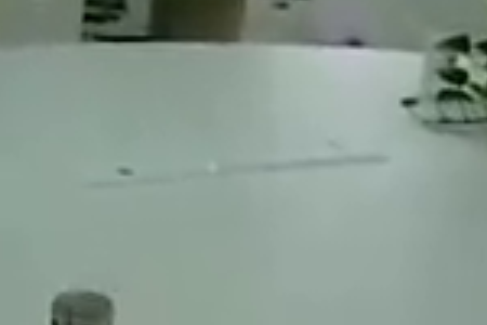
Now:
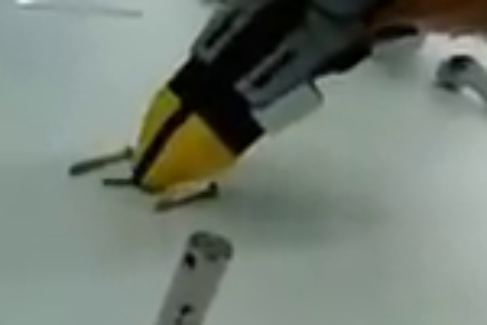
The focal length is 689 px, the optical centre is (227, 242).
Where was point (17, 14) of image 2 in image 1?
[260, 183]
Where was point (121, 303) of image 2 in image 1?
out of view
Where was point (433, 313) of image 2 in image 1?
out of view
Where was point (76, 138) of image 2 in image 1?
out of view
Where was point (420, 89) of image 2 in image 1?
out of view
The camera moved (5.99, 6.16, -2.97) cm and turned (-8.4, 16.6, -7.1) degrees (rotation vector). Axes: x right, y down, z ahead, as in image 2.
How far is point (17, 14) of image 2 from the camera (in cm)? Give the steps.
In image 1: (260, 183)
Lens distortion: too large to triangulate
Estimated depth ~ 52.9 cm
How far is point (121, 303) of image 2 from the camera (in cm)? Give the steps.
In image 1: out of view, so can't triangulate
Estimated depth ~ 26.4 cm
